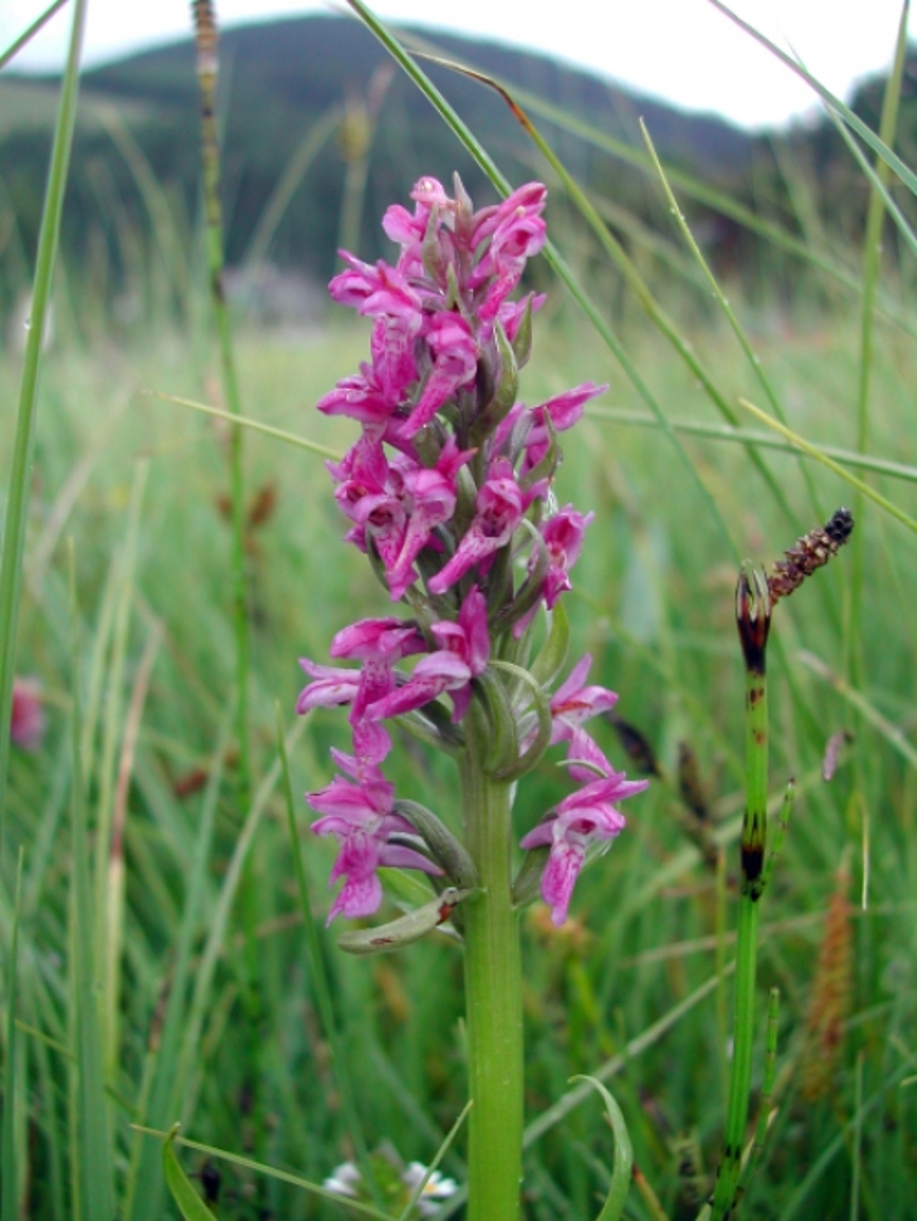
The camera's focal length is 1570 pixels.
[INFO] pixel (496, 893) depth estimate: 0.206 m.
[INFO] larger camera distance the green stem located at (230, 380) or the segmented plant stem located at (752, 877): The green stem.
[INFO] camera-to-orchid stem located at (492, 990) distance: 0.205 m.
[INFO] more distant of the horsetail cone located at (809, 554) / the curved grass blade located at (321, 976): The curved grass blade.
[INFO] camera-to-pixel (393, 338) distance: 0.203 m.
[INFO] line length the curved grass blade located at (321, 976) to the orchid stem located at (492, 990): 0.031 m.
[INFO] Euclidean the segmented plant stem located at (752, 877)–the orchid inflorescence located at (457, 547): 0.056 m.
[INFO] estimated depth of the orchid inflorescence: 0.205 m.
